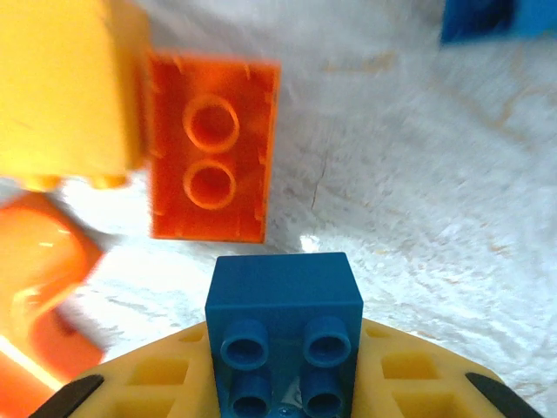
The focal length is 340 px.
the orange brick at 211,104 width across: 3 cm.
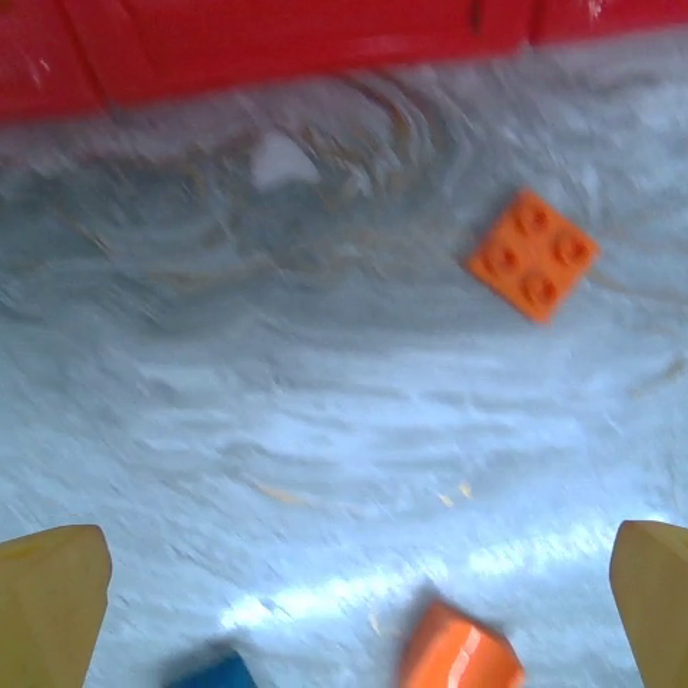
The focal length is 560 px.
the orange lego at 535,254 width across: 3 cm.
